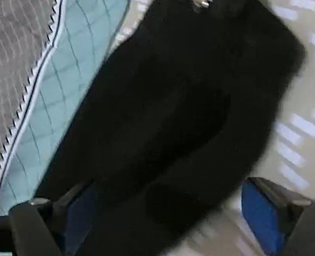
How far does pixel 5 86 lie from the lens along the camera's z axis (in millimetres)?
364

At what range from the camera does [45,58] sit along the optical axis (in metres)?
0.31

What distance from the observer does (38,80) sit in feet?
1.04

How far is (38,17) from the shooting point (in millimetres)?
327

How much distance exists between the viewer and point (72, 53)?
263 millimetres

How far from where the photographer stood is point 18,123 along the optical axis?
1.118ft
